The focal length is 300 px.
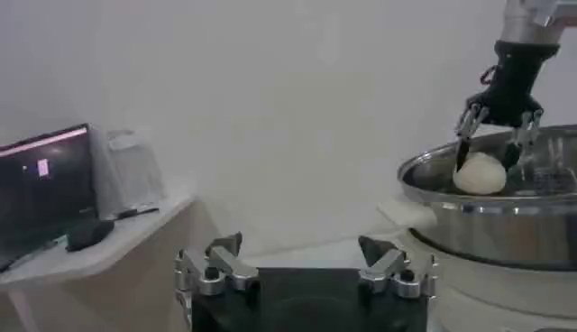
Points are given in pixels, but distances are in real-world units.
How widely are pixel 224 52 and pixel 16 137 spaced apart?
67.6cm

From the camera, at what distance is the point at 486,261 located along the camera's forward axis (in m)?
0.30

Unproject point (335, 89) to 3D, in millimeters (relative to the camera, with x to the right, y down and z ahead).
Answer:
(112, -174, 676)

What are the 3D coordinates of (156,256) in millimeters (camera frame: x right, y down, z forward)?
(-387, 268, 880)

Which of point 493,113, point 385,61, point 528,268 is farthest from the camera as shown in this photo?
point 385,61

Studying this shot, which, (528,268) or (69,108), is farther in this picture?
(69,108)

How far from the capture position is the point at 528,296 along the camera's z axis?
295 mm

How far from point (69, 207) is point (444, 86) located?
97.9 centimetres

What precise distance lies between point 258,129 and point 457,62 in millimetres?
461

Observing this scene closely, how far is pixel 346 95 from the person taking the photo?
676 mm

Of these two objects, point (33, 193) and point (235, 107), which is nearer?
point (235, 107)

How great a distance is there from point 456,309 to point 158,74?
764mm

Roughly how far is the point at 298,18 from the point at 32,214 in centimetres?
87.1

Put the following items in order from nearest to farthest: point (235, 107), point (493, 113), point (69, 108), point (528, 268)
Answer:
point (528, 268)
point (493, 113)
point (235, 107)
point (69, 108)

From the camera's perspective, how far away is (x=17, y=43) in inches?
30.66

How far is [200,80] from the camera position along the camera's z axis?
72.2 centimetres

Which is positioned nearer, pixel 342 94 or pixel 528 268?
pixel 528 268

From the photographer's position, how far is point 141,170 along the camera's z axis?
0.78m

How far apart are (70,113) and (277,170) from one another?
1.921 ft

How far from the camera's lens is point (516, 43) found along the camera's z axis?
0.37m

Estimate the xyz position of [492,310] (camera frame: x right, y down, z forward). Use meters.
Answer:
(0.229, 0.160, 0.328)

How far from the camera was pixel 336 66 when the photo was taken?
0.66m

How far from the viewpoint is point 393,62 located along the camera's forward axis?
0.64 m
